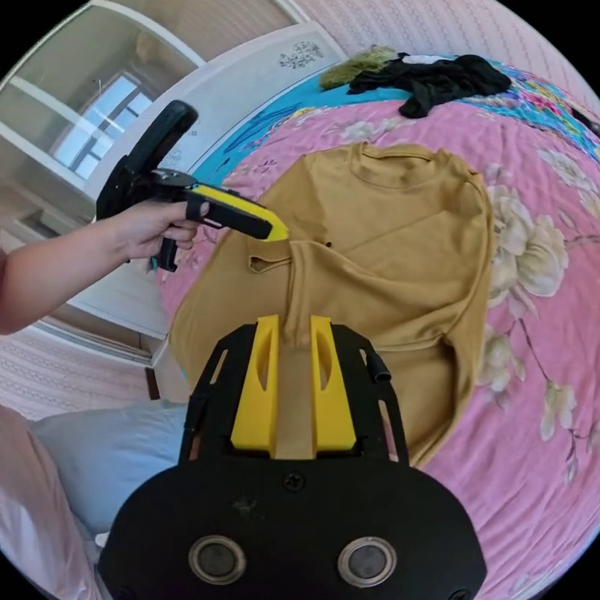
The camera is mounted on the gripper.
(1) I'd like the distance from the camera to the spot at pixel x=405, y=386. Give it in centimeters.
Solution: 15.3 centimeters.
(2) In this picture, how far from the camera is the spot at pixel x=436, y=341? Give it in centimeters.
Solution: 15.4 centimeters.
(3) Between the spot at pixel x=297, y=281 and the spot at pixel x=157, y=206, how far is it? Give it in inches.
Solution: 6.8 inches.
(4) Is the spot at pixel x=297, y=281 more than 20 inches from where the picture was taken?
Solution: No.
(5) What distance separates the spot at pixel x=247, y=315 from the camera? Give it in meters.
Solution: 0.279 meters.
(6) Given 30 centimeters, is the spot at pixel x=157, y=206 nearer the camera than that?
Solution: Yes.
